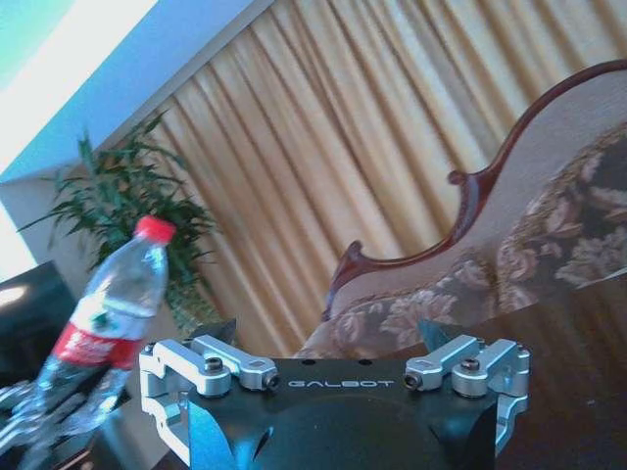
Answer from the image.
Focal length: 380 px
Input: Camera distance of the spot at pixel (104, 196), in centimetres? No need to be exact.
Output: 220 cm
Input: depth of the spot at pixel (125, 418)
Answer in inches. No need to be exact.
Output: 97 in
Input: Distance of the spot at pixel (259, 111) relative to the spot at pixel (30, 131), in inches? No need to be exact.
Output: 51 in
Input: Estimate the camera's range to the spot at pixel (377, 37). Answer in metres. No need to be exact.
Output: 2.14 m
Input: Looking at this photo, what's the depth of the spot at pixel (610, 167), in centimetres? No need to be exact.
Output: 122 cm
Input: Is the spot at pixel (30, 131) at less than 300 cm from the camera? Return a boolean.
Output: true
